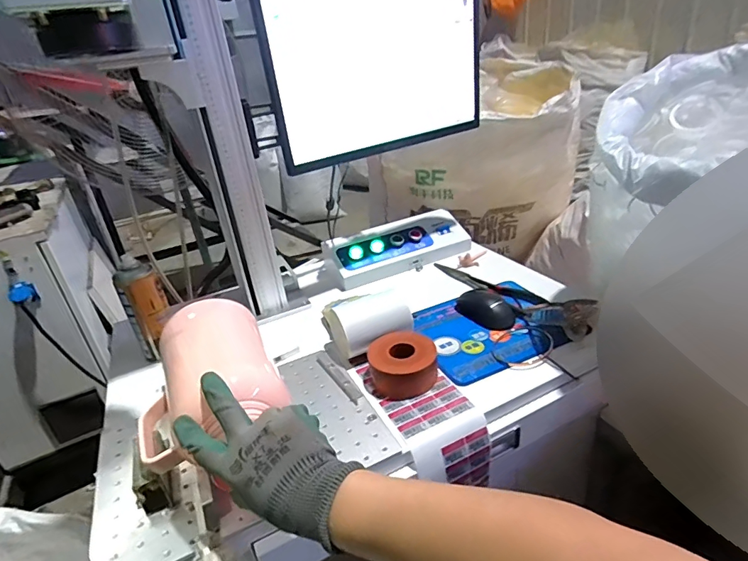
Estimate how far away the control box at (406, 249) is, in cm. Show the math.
Edges: (330, 268), (464, 229)
True size ≈ 31.4 cm
Size in the image = √((464 − 330)² + (268 − 229)²) = 140 px
Focal length ≈ 440 px
Depth = focal length × true size ÷ size in the image = 440 × 31.4 ÷ 140 = 98.7 cm
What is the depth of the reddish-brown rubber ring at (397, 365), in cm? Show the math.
Edges: (368, 364), (437, 364)
True size ≈ 9.8 cm
Size in the image = 437 − 368 = 69 px
Depth = focal length × true size ÷ size in the image = 440 × 9.8 ÷ 69 = 62.5 cm
